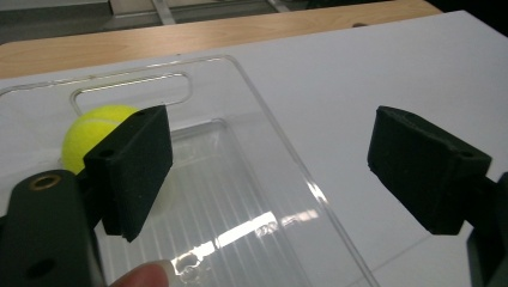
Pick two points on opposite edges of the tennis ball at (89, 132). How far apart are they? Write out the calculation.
Actual size: about 4.7 cm
Endpoints: (62, 161), (115, 106)
Size in the image = sqrt((115 - 62)^2 + (161 - 106)^2) = 76 px
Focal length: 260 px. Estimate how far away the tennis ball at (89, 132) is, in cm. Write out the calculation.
Depth = focal length * actual size / size in the image = 260 * 4.7 / 76 = 16.1 cm
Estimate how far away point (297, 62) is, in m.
0.345
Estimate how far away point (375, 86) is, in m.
0.339
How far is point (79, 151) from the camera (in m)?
0.155
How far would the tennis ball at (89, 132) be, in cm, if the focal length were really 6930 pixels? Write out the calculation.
Depth = focal length * actual size / size in the image = 6930 * 4.7 / 76 = 428.6 cm
